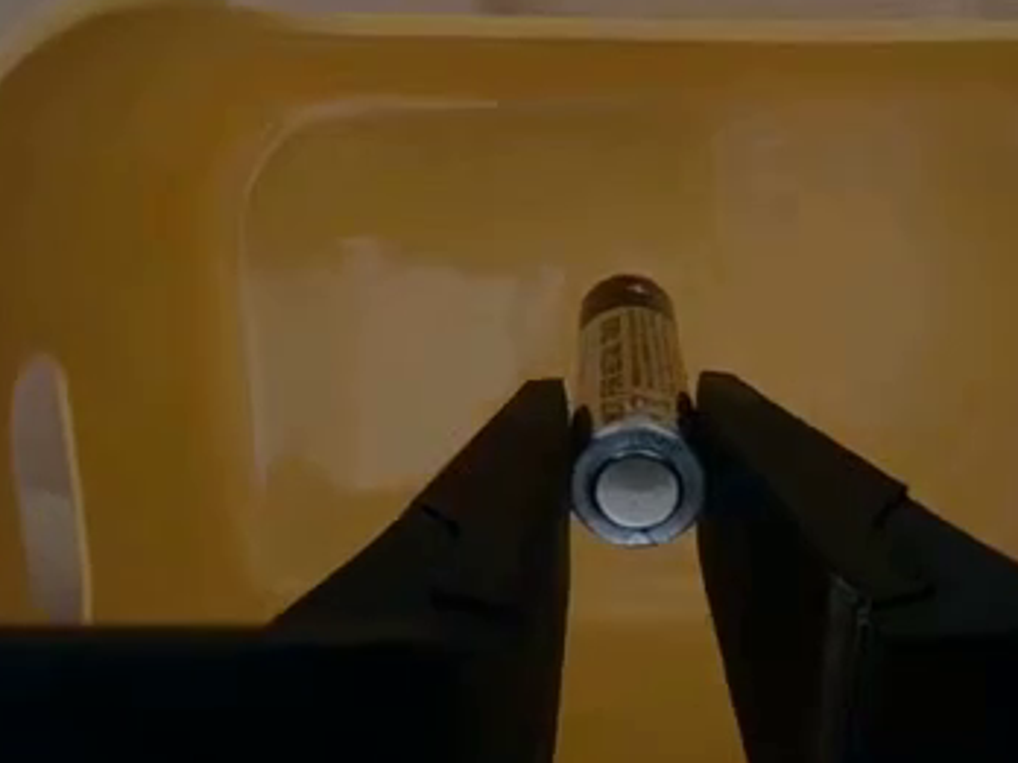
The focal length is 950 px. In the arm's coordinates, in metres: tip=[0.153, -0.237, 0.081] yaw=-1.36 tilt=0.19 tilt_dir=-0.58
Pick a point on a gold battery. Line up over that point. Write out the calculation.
Gold battery: pixel (633, 404)
Where the gripper would land: (611, 425)
Error right in the picture ≈ 0.000 m
Error up in the picture ≈ 0.007 m
Picture right, in the arm's axes = (cos(yaw), sin(yaw)) = (cos(-1.36), sin(-1.36)) = (0.209, -0.978)
Picture up, in the arm's axes = (-sin(yaw), cos(yaw)) = (0.978, 0.209)
Move = error right × picture right + error up × picture up = 0.000 × (0.209, -0.978) + 0.007 × (0.978, 0.209) = (0.007, 0.001) m
Goal = tip + move = (0.153, -0.237) + (0.007, 0.001) = (0.160, -0.236) m
Length of the move = √(0.007² + 0.001²) = 0.007 m
Lined up to begin with (within 0.02 m)? 0.007 < 0.02, so yes
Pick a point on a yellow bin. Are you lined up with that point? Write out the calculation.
Yellow bin: pixel (112, 165)
Where the gripper would land: (611, 425)
Error right in the picture ≈ -0.067 m
Error up in the picture ≈ 0.026 m
Picture right, in the arm's axes = (cos(yaw), sin(yaw)) = (cos(-1.36), sin(-1.36)) = (0.209, -0.978)
Picture up, in the arm's axes = (-sin(yaw), cos(yaw)) = (0.978, 0.209)
Move = error right × picture right + error up × picture up = -0.067 × (0.209, -0.978) + 0.026 × (0.978, 0.209) = (0.011, 0.071) m
Goal = tip + move = (0.153, -0.237) + (0.011, 0.071) = (0.164, -0.166) m
Length of the move = √(0.011² + 0.071²) = 0.072 m
Lined up (within 0.02 m)? 0.072 ≥ 0.02, so no
